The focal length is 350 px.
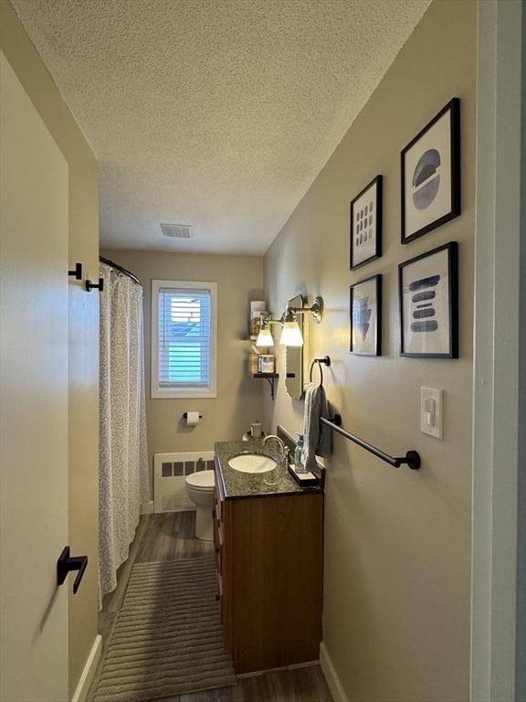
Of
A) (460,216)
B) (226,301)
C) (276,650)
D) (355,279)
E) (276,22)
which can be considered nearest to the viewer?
(460,216)

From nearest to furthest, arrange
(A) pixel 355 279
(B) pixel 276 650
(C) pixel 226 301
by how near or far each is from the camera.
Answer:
(A) pixel 355 279, (B) pixel 276 650, (C) pixel 226 301

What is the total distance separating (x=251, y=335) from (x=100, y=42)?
96.6 inches

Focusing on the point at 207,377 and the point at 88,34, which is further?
the point at 207,377

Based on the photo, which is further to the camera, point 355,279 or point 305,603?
point 305,603

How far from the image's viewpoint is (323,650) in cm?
173

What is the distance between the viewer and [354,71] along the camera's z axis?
3.93ft

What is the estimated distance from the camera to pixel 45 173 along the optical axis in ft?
2.67

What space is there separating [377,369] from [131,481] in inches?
91.7

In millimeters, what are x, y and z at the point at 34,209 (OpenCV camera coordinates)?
(-488, -301, 756)

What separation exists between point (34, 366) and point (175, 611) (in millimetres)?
2030

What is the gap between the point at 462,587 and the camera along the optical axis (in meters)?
0.83

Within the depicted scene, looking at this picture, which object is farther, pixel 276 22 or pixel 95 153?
pixel 95 153

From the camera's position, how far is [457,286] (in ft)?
2.79

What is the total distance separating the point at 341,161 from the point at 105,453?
2.09 m

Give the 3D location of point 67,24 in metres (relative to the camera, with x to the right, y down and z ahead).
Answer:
(-0.58, -0.97, 1.05)

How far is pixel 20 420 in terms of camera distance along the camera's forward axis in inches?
27.0

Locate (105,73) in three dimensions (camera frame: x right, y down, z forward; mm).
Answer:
(-549, -967, 1235)

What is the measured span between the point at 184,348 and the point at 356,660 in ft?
8.98

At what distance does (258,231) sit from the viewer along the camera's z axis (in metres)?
2.86

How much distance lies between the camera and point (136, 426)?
289 centimetres

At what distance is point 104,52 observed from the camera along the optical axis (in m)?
1.15

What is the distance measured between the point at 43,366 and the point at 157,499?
9.77 ft
